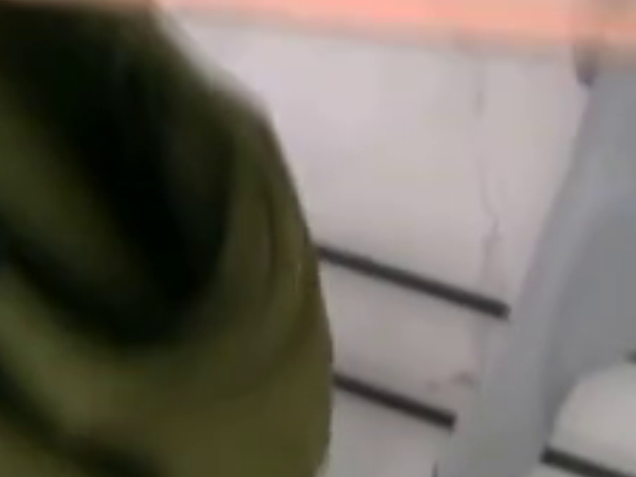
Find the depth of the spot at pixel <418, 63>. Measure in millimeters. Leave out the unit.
1235
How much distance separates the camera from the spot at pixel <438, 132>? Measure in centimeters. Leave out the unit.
118.1
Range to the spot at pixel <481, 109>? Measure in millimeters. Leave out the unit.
1194
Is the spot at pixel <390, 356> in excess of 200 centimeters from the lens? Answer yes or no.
No.
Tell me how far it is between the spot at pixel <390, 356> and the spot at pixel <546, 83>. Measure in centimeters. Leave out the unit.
43.3
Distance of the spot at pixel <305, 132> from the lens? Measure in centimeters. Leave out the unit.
119.6
